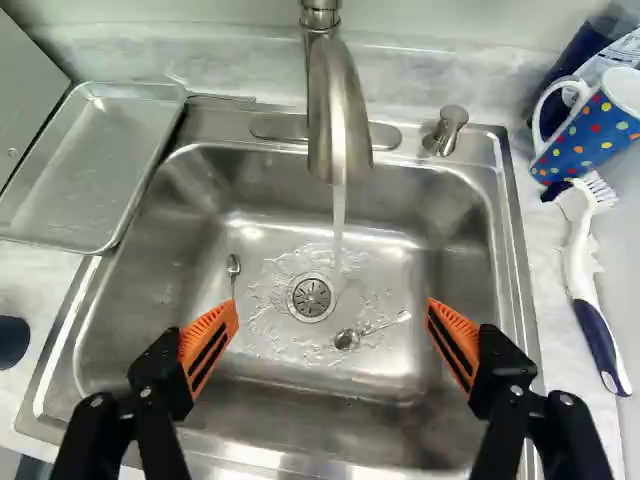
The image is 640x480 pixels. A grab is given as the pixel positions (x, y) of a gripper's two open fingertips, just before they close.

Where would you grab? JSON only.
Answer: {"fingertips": [[427, 122], [464, 138]]}

